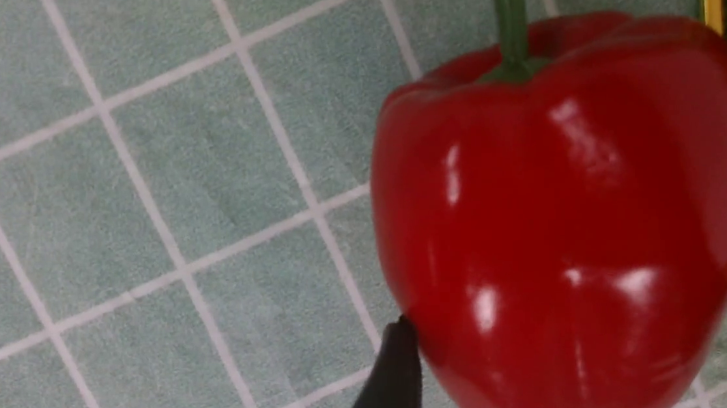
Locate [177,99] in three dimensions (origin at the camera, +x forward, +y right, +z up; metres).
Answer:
(0.158, -0.049, 0.028)

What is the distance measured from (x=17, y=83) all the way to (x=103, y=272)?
0.177 feet

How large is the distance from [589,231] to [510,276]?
1.5 centimetres

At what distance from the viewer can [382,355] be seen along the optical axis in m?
0.097

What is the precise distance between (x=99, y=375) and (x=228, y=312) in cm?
4.0

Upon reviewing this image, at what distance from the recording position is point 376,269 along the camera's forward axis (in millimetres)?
165

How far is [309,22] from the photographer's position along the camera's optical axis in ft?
0.520

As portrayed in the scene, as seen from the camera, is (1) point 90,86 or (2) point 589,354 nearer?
(2) point 589,354

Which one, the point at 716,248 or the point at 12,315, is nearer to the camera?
the point at 716,248

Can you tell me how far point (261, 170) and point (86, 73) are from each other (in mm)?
51

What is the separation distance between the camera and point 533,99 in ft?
0.329

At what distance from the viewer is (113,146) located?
6.22 inches

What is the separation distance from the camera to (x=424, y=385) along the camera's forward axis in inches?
6.63

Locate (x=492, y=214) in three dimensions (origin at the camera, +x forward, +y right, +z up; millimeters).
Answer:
(100, 22, -2)

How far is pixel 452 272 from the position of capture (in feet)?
0.337

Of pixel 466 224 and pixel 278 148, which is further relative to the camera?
pixel 278 148

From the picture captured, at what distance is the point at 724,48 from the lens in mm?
108

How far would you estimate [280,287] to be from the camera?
164mm

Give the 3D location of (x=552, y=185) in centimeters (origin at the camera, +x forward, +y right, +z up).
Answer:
(9.8, 3.1, 0.3)

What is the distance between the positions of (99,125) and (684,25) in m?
0.137

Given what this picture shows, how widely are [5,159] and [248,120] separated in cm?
6.5
